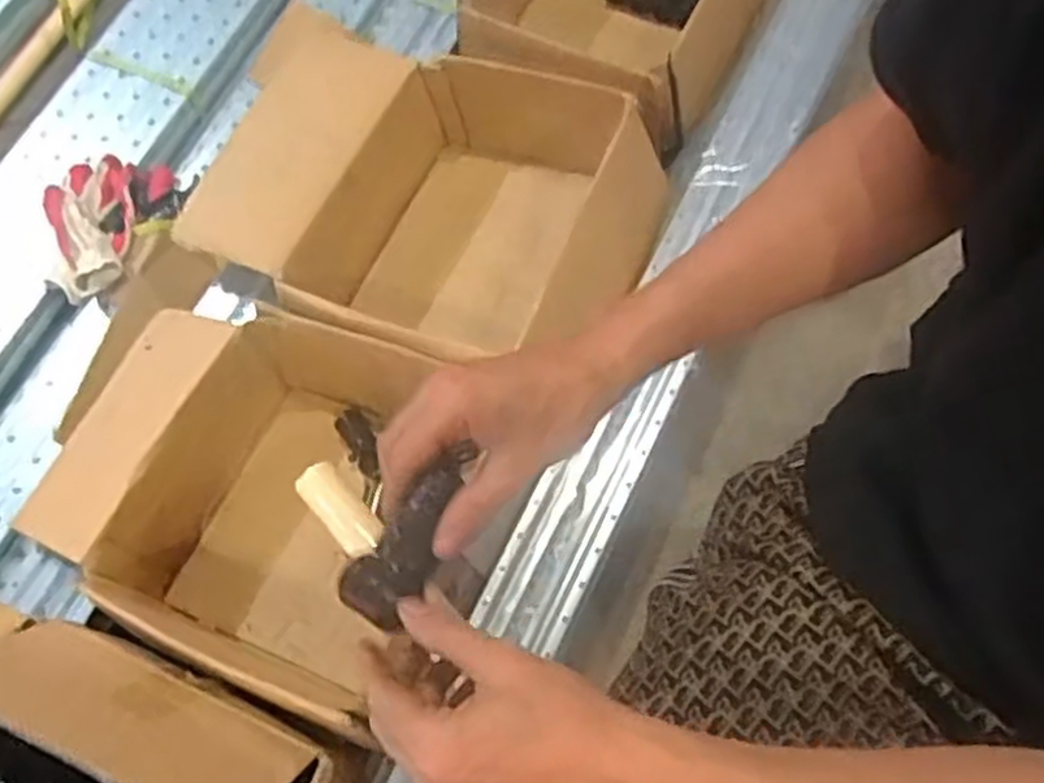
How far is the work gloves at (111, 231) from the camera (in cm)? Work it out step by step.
Edges: (162, 165), (56, 290)
Actual span ~ 19.4 cm
Span in pixels = sqrt((162 - 56)**2 + (290 - 165)**2) = 164 px
Focal length ~ 900 px
Distance from the camera = focal length * actual span / span in pixels = 900 * 19.4 / 164 = 106.5 cm
